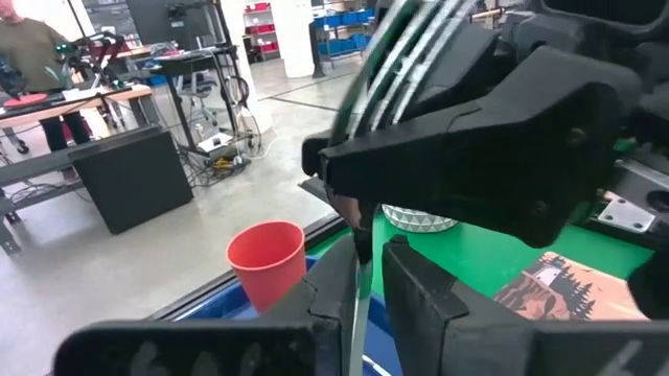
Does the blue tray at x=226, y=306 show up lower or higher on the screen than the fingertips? The blue tray at x=226, y=306 is lower in the image.
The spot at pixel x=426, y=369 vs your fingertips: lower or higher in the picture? The spot at pixel x=426, y=369 is lower in the picture.
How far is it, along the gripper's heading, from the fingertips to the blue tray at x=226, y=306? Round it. Roughly 11 in ahead of the tips.
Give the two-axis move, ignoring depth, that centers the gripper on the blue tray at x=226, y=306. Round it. 6 in left and 10 in down should do it.
